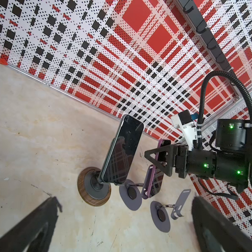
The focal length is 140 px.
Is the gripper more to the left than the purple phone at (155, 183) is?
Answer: yes
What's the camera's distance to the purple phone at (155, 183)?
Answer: 371 mm
